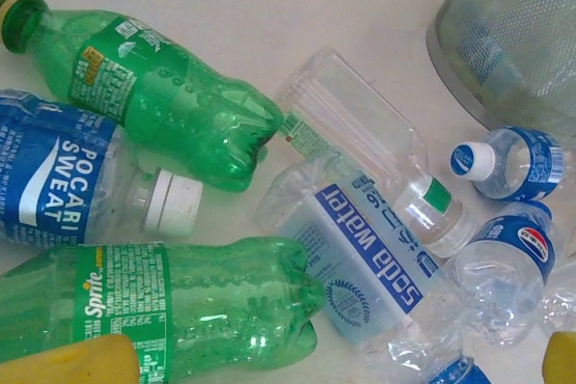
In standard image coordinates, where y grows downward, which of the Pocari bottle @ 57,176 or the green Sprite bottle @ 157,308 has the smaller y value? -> the Pocari bottle
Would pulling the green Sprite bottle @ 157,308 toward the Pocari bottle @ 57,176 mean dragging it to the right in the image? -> no
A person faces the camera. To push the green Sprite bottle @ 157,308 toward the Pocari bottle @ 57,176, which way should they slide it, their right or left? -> right
